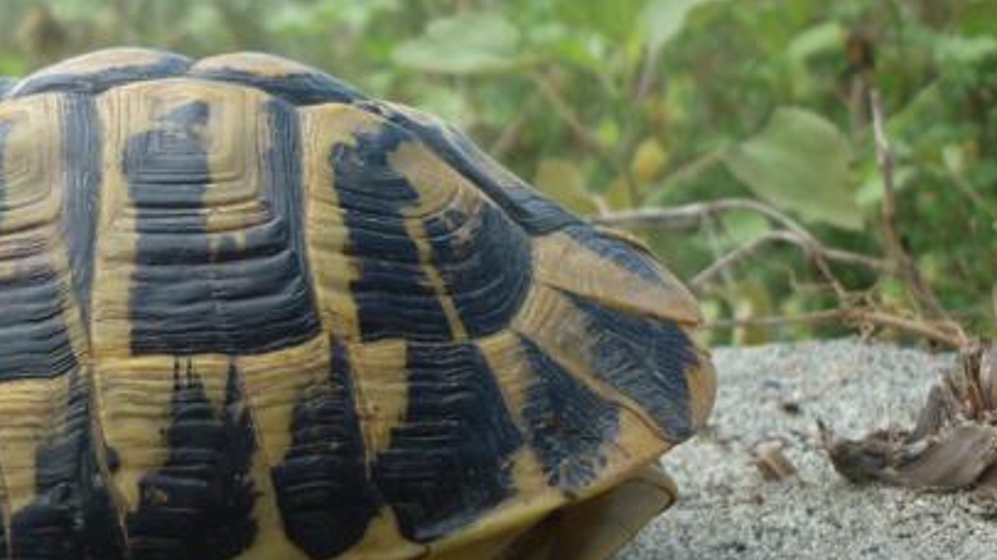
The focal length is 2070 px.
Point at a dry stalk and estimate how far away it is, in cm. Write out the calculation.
Location: (890, 217)
Edge pixels: (868, 89), (956, 345)
Size in pixels = √((956 - 868)² + (345 - 89)²) = 271 px
Physical size ≈ 5.7 cm
Distance = focal length · physical size / size in pixels = 2070 · 5.7 / 271 = 43.5 cm
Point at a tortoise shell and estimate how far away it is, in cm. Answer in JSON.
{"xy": [173, 374], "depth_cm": 29.9}
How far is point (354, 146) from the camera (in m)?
0.320
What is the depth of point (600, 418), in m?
0.309
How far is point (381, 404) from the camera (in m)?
0.301
